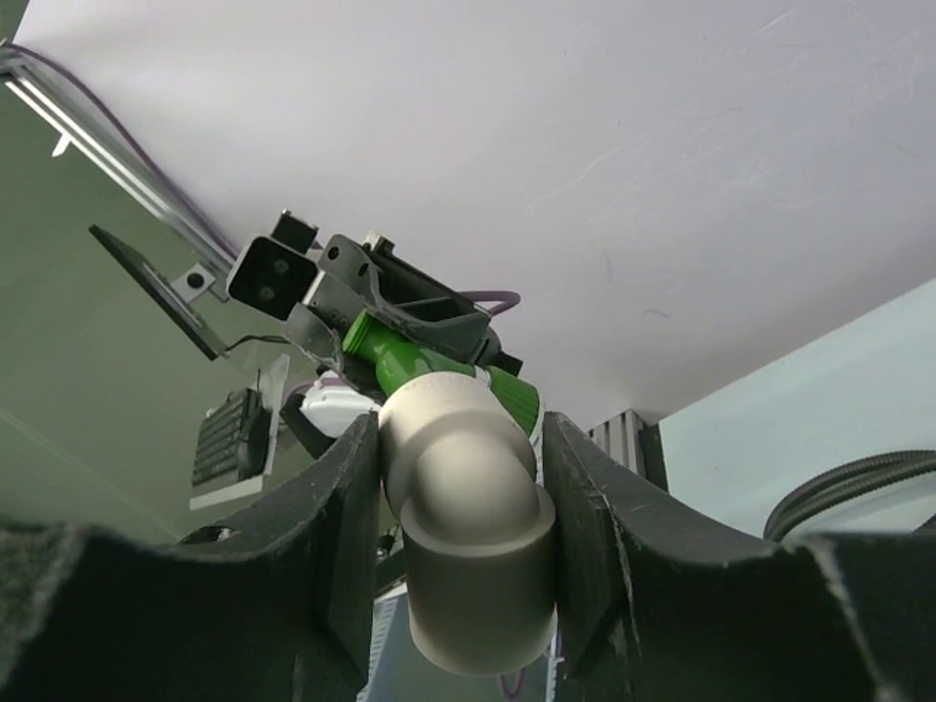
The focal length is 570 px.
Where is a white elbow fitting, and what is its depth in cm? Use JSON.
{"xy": [465, 500], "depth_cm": 11.9}
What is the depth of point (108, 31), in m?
0.684
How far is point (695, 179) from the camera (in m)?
0.661
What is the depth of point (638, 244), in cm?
71.5
